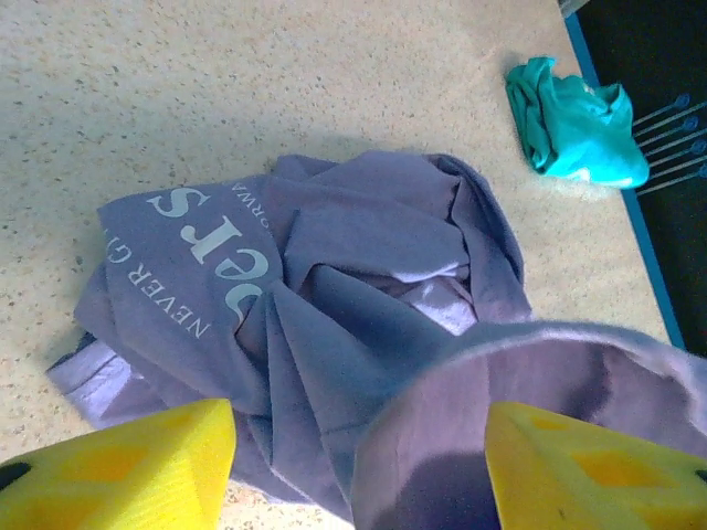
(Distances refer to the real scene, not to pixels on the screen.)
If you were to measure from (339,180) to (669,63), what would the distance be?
0.62m

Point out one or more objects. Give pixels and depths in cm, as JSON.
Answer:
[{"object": "shirt", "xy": [331, 275], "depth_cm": 27.0}]

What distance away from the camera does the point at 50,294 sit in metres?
0.25

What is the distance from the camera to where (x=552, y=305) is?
0.50m

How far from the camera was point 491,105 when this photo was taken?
528mm

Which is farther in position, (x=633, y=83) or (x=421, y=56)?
(x=633, y=83)

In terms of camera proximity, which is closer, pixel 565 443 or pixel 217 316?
pixel 565 443

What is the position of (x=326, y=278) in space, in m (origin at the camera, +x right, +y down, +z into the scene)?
(-0.017, 0.009, 0.270)

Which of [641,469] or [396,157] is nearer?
[641,469]

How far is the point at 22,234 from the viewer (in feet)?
0.82

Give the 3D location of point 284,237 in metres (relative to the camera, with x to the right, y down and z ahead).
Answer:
(-0.046, -0.018, 0.289)

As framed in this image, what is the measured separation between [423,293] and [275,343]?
0.416 feet

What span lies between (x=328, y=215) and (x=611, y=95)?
1.761ft

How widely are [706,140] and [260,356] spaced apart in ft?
2.33

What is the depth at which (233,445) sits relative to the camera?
95 millimetres

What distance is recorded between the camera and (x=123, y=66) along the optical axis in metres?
0.30

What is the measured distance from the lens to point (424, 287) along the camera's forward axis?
1.032ft

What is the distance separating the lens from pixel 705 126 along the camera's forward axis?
612 millimetres
